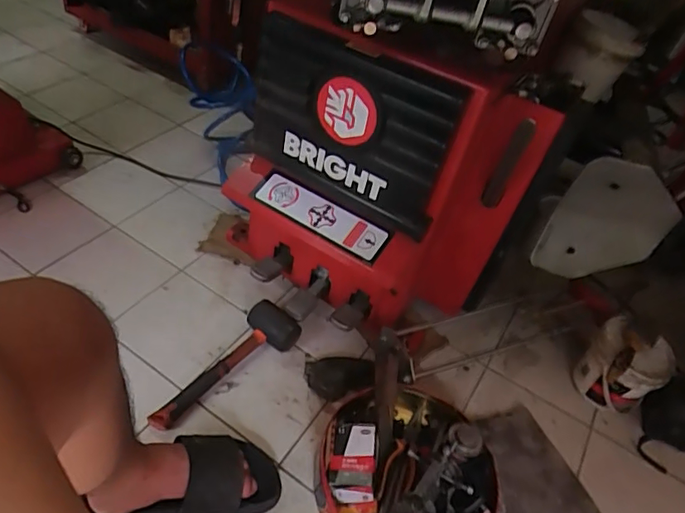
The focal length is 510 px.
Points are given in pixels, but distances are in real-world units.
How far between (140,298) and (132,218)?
0.24 meters

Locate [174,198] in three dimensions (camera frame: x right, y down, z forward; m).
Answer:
(-0.391, -0.133, 1.165)

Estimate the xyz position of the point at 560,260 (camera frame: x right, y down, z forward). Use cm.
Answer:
(37.3, 0.7, 92.4)

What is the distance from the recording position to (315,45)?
2.298ft

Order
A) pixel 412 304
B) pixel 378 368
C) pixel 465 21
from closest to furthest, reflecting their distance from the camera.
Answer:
pixel 465 21
pixel 378 368
pixel 412 304

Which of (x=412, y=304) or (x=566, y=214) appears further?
(x=412, y=304)

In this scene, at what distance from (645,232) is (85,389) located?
33.11 inches

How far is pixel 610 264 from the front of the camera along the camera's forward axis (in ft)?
2.98

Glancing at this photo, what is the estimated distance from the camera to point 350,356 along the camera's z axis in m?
0.93

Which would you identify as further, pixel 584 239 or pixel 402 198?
pixel 584 239

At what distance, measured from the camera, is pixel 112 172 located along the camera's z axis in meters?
1.17

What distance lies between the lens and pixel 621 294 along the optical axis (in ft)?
3.50

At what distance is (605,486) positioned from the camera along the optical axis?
86.6 cm

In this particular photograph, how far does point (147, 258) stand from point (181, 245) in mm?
72

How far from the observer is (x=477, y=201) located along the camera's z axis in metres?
0.86

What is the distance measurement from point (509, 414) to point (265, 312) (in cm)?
46.1

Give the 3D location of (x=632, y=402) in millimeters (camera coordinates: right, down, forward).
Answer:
(514, 261, 966)

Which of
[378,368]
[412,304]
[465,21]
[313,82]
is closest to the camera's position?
[465,21]

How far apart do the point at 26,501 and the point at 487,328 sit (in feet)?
2.98

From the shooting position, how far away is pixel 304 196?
836mm

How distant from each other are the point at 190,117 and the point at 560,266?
0.93m

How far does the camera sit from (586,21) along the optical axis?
0.93 meters

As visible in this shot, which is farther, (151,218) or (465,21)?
(151,218)
